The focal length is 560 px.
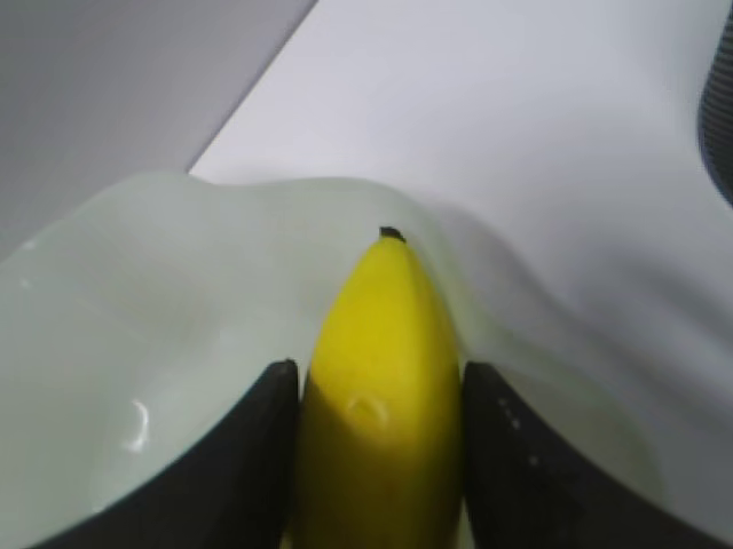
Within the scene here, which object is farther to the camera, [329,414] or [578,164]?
[578,164]

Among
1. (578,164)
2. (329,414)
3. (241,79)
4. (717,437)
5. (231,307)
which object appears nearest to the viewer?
(329,414)

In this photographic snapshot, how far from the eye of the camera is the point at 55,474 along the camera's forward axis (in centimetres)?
17.8

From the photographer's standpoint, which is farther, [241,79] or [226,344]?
[241,79]

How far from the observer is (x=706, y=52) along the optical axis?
0.156 m

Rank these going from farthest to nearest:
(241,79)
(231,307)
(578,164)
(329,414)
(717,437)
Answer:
1. (241,79)
2. (231,307)
3. (578,164)
4. (717,437)
5. (329,414)

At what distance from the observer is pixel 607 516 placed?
6.7cm

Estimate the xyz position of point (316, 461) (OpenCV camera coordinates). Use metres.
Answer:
(-0.008, 0.035, 0.095)

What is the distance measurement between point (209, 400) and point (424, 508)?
0.375ft

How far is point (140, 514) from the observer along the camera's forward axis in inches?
2.63

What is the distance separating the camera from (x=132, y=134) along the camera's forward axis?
19.9cm

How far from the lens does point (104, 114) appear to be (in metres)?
0.187

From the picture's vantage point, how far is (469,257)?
172 mm

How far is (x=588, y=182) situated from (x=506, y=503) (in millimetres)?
105

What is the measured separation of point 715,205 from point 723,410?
52 millimetres

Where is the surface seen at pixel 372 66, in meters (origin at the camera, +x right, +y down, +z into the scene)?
(0.002, -0.065, 0.197)

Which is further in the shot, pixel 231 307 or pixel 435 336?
pixel 231 307

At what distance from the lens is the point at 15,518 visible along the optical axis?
174 millimetres

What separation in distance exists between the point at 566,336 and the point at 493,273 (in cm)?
2.7

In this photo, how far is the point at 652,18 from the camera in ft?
0.534

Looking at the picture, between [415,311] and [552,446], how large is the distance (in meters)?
0.033

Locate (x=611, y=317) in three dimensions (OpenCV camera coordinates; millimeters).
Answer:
(66, 17, 154)

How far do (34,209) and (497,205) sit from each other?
15.2 cm
